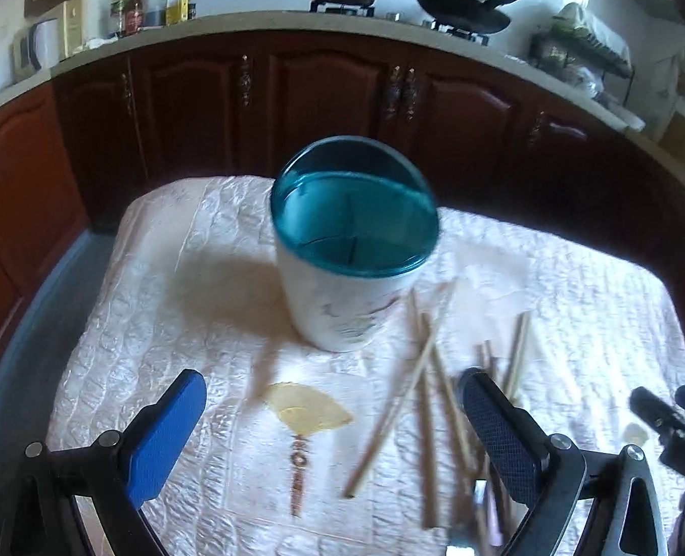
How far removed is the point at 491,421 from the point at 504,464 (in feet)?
0.053

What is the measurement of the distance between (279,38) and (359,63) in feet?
0.730

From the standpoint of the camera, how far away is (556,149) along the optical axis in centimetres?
79.2

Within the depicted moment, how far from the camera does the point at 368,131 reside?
0.842 meters

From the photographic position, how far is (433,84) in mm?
711

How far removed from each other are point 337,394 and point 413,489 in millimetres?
120

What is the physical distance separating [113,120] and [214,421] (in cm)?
106.8

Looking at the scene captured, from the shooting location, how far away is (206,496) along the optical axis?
20.0 cm

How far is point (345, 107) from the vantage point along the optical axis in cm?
78.7

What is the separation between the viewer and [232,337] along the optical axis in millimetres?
310

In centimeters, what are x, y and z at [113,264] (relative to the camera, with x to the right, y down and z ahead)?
(-32.4, -2.2, 35.6)

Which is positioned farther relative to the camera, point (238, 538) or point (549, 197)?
point (549, 197)

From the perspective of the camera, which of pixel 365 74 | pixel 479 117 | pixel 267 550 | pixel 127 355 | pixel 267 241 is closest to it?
pixel 267 550

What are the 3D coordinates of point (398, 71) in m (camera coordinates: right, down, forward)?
(0.151, -0.555, 0.694)

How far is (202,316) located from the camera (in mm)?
315

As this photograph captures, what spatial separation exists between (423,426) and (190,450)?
0.223 metres

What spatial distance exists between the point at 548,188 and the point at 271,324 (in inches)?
42.01

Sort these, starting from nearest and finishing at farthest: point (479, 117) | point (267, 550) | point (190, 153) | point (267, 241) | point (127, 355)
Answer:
point (267, 550), point (127, 355), point (267, 241), point (479, 117), point (190, 153)

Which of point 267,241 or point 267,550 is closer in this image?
point 267,550

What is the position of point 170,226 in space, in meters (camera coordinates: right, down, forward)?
(-0.223, -0.069, 0.358)

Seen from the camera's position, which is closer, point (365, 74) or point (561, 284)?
point (561, 284)

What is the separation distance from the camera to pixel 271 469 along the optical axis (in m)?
0.229

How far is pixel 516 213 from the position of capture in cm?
101.1
